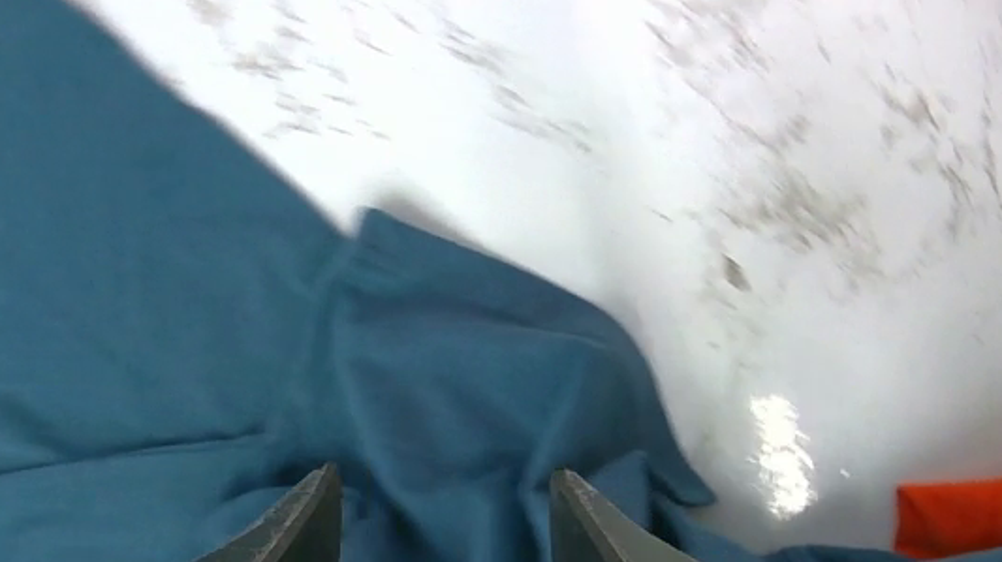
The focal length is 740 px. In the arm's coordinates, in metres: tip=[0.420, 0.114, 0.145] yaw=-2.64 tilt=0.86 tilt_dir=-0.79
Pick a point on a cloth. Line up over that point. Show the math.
Cloth: at (942, 517)
Spot straight below the gripper: (532, 436)
Gap right in the picture ≈ 0.127 m
Gap up in the picture ≈ -0.025 m
Picture right, in the arm's axes = (cos(yaw), sin(yaw)) = (cos(-2.64), sin(-2.64)) = (-0.877, -0.481)
Picture up, in the arm's axes = (-sin(yaw), cos(yaw)) = (0.481, -0.877)
Move = gap right * picture right + gap up * picture up = 0.127 * (-0.877, -0.481) + (-0.025) * (0.481, -0.877) = (-0.123, -0.039) m
Goal = tip + move = (0.420, 0.114) + (-0.123, -0.039) = (0.297, 0.075) m
Distance to move = sqrt((-0.123)^2 + (-0.039)^2) = 0.129 m
Already lined up (within 0.02 m)? 0.129 >= 0.02, so no
